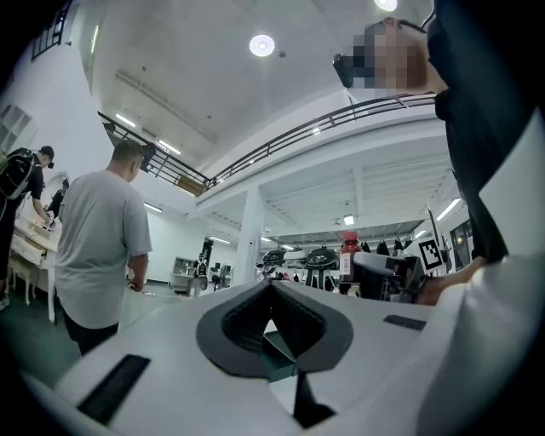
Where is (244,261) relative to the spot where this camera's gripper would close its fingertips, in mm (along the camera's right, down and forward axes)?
(-334, 481, 1434)

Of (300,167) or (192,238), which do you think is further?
(192,238)

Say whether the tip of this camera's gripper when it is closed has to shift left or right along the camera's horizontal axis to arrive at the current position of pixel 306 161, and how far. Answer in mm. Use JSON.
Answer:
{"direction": "right", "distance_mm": 450}

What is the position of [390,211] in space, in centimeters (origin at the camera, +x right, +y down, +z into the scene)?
(305.0, -19.6, 257.3)

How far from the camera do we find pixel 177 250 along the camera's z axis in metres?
3.712

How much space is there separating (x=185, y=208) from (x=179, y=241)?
1.354 m

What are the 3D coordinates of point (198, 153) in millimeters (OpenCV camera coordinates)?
(-3195, -2919, 4898)

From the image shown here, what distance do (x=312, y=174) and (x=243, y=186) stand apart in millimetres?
1195

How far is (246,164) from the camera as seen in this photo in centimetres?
299.7

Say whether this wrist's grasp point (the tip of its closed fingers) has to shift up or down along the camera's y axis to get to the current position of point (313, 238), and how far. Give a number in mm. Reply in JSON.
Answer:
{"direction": "down", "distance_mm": 178}

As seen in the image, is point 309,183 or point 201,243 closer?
point 309,183

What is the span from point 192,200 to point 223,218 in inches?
45.82

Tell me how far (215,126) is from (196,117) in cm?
74.4

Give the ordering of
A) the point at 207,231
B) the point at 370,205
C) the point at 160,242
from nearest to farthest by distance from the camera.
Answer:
the point at 370,205, the point at 160,242, the point at 207,231

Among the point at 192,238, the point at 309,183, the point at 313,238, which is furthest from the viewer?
the point at 192,238

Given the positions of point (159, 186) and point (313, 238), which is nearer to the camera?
point (313, 238)

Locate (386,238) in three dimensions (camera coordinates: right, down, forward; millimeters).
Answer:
(1393, 227, 1236)

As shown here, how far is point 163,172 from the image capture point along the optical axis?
262.9cm

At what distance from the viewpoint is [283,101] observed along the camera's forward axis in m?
2.537

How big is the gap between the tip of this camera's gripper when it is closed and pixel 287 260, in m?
1.287

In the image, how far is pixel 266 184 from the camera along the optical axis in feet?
6.227

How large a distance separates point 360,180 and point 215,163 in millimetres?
4853

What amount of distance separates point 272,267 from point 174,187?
10.861 feet

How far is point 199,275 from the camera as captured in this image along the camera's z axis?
3333 mm

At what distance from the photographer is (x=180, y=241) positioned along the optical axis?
3839mm

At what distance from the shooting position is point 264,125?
322.2cm

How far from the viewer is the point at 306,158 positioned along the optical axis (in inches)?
61.58
